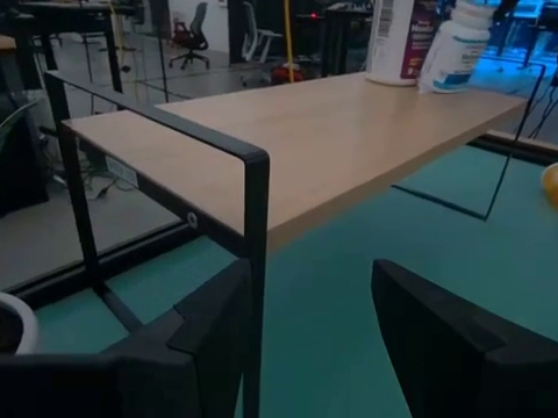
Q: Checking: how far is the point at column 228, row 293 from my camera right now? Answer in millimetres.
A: About 82 millimetres
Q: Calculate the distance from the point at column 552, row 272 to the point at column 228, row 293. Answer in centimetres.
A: About 41.0 centimetres
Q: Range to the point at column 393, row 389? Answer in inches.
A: About 10.0 inches
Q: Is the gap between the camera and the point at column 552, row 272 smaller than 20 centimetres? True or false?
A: False
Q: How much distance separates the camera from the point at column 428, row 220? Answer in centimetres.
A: About 45.4 centimetres
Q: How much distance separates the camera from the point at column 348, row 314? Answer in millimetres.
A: About 314 millimetres
